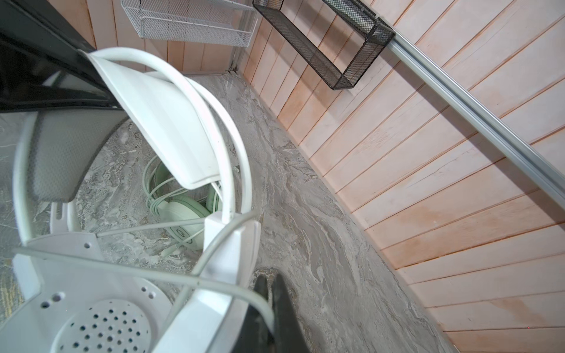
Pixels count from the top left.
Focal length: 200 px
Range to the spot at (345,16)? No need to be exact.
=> Approximately 40 centimeters.
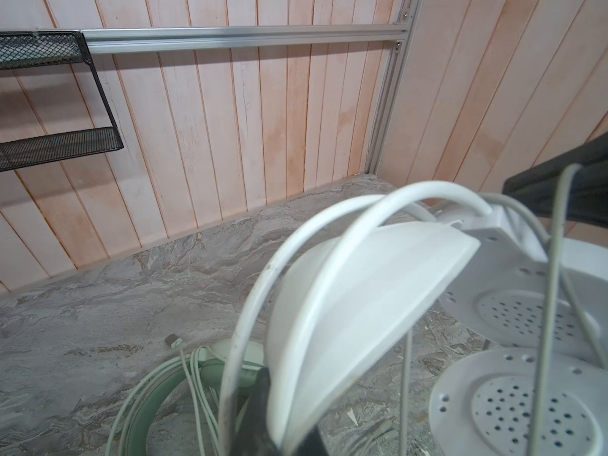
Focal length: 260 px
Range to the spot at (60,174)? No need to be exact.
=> Approximately 44 centimeters.
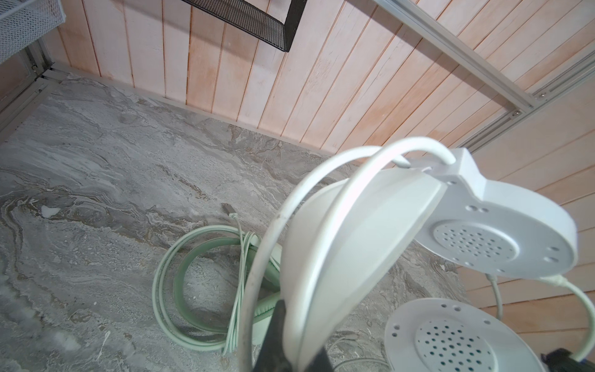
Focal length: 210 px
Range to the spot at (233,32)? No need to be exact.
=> Approximately 46 centimeters.
